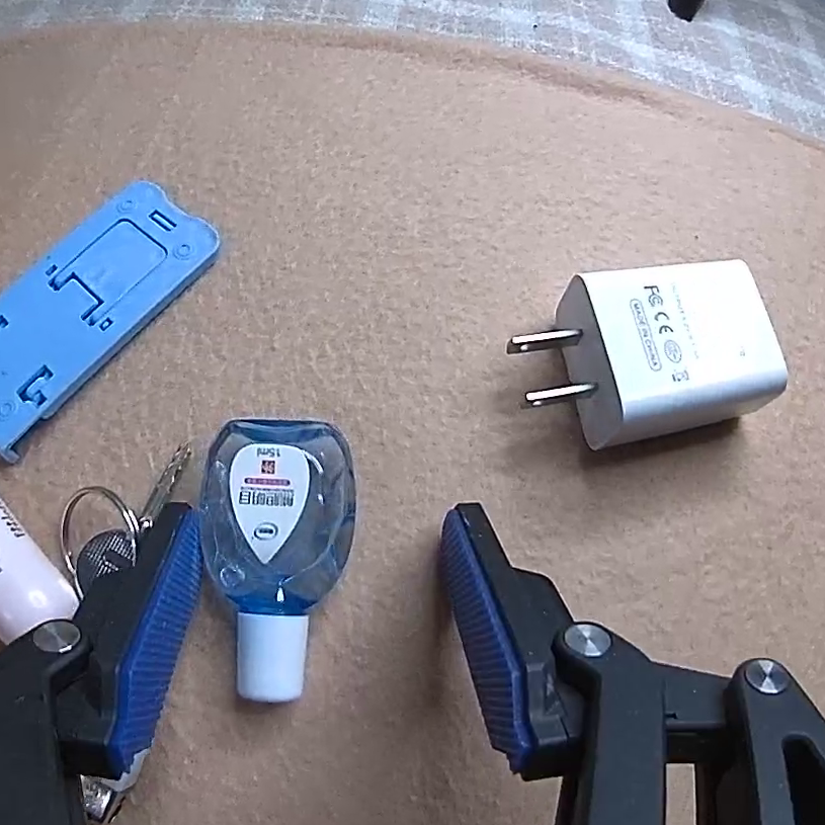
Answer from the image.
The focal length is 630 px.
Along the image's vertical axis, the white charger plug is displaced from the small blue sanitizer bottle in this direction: up.
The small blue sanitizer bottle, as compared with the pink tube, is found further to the right in the image.
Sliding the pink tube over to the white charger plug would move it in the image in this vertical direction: up.
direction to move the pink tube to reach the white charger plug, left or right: right
